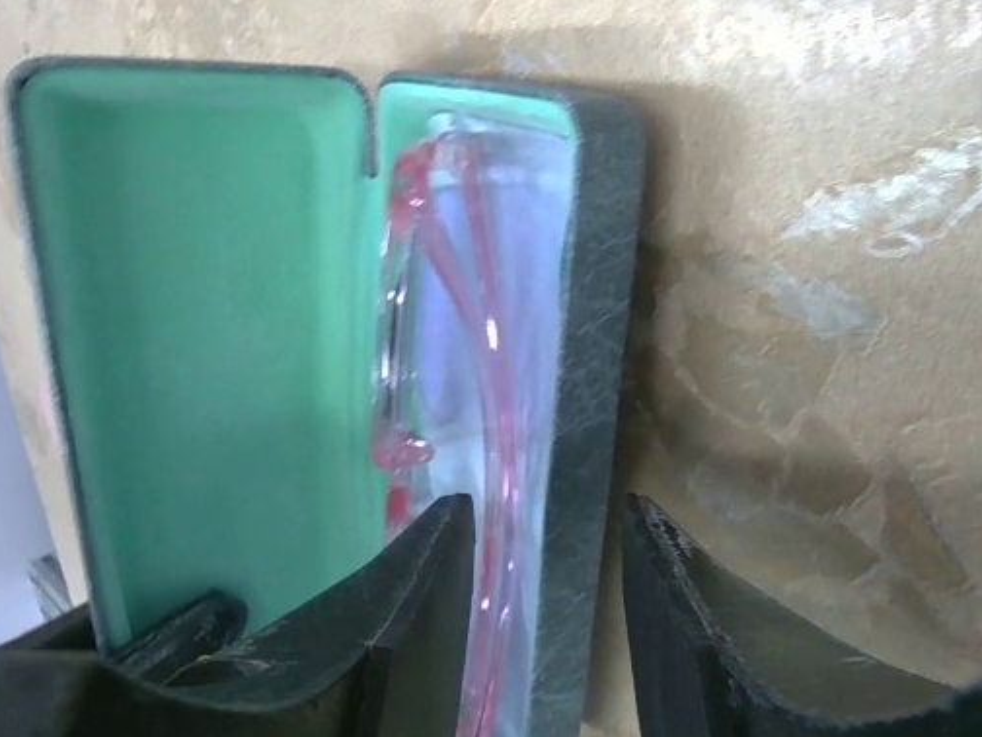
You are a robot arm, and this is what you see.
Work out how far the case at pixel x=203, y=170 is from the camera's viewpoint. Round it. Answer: 0.17 m
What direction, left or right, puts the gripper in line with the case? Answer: left
